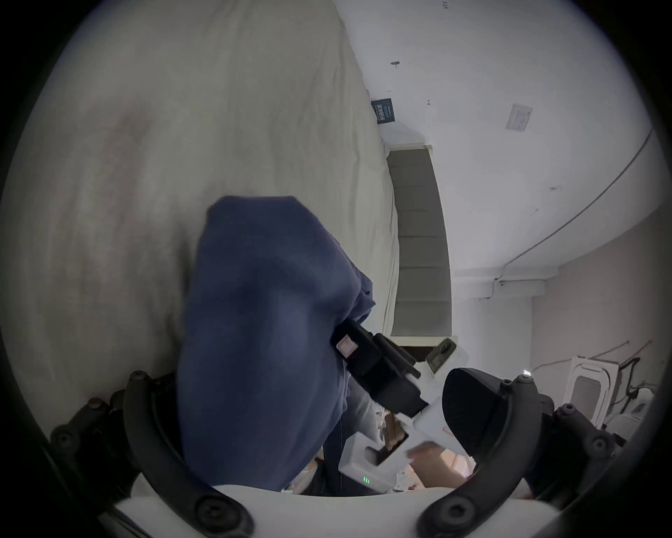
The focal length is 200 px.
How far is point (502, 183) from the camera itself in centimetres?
126.3

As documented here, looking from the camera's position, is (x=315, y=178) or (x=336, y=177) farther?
(x=336, y=177)

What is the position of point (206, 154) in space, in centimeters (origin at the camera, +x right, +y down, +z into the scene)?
(-5.8, -5.2, 6.7)

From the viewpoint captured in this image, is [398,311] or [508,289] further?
[508,289]

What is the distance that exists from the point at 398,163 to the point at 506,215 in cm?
174.6

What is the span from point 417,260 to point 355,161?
691 millimetres

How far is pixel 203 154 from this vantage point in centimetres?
6.6

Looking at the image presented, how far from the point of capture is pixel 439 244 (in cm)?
88.8

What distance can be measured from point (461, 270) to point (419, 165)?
307.8 centimetres

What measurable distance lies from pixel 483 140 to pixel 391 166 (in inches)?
29.01

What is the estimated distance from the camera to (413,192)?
0.99 m

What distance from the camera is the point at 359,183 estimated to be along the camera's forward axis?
353mm

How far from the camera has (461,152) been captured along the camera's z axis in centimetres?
108.9

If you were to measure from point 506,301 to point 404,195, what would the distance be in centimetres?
365.8

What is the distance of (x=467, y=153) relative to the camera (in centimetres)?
108.2

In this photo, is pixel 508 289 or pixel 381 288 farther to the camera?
pixel 508 289

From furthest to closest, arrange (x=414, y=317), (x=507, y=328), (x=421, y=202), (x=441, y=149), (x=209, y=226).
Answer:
(x=507, y=328) > (x=441, y=149) > (x=421, y=202) > (x=414, y=317) > (x=209, y=226)

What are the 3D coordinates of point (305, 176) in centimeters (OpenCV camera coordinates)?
(-2.7, -8.2, 16.1)

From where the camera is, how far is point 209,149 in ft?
0.22

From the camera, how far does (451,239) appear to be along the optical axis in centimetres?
249.8

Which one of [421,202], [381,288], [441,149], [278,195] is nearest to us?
[278,195]

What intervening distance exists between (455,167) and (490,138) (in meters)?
0.40

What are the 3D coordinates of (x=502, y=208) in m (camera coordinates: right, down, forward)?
(1.820, -0.672, 1.616)
